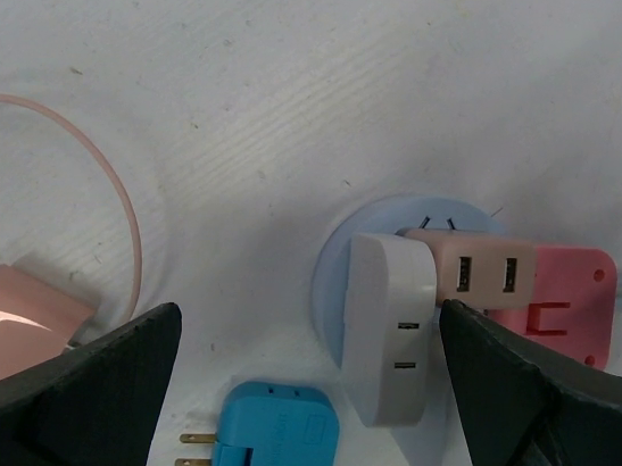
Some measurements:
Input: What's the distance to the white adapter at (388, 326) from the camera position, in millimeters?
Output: Around 135 mm.
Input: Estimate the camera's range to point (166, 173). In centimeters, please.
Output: Somewhere near 20.5 cm.
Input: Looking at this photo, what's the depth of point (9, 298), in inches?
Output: Point (9, 298) sits about 6.9 in away.
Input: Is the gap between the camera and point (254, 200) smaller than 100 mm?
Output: no
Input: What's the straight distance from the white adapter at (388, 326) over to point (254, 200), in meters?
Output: About 0.101 m.
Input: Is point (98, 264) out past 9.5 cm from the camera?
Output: yes
